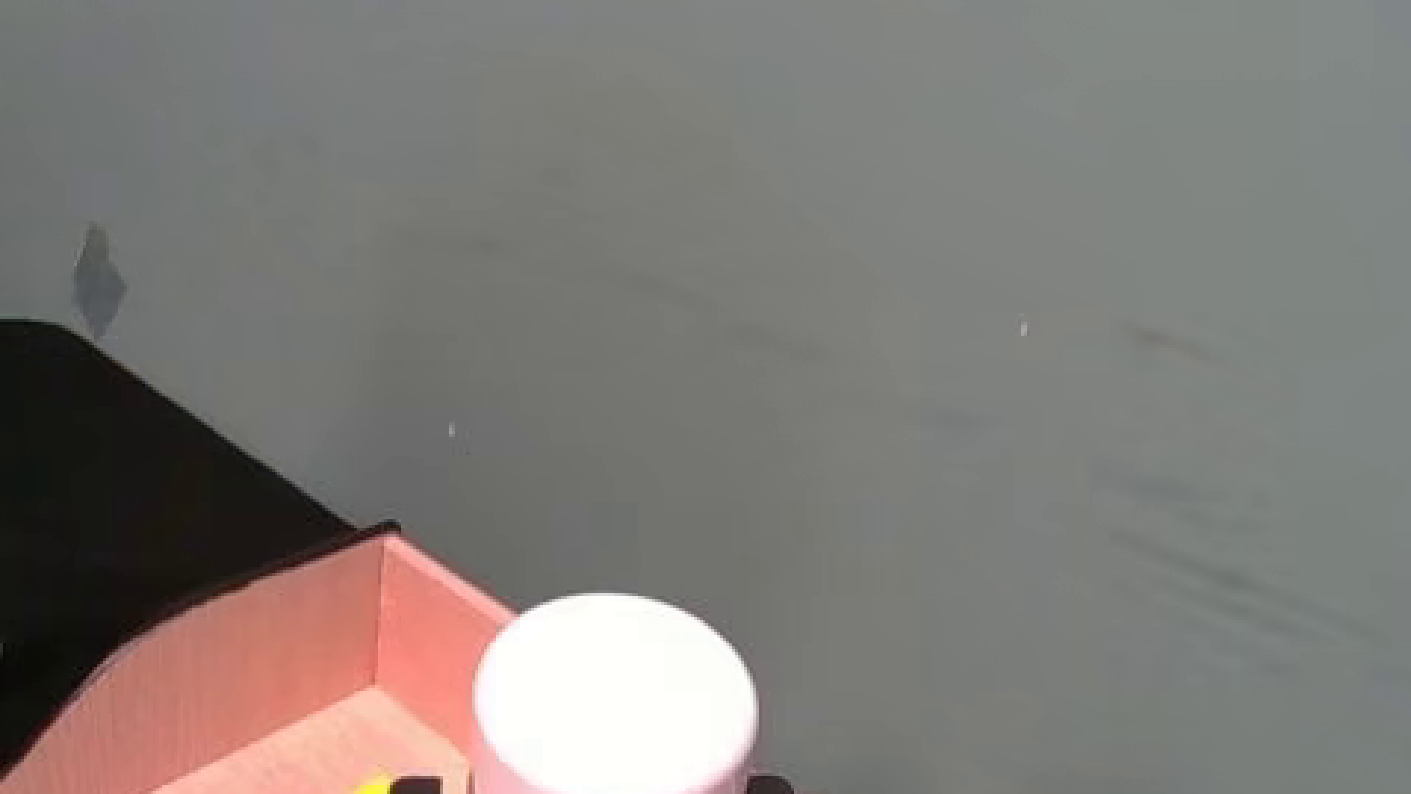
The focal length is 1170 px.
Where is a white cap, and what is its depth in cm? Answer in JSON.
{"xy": [618, 706], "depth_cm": 13.6}
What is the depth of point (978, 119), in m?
0.34
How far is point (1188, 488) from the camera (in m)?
0.32
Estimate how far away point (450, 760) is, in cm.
33.9
